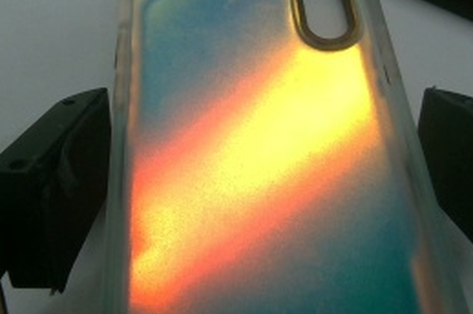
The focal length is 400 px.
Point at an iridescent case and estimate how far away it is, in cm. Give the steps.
Pixel: (265, 163)
Opposite edges: (114, 130), (413, 130)
Size in the image = 413 - 114 = 299 px
Real size: about 6.5 cm
Depth = focal length * real size / size in the image = 400 * 6.5 / 299 = 8.7 cm
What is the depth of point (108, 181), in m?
0.086
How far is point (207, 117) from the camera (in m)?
0.090
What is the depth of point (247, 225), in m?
0.081
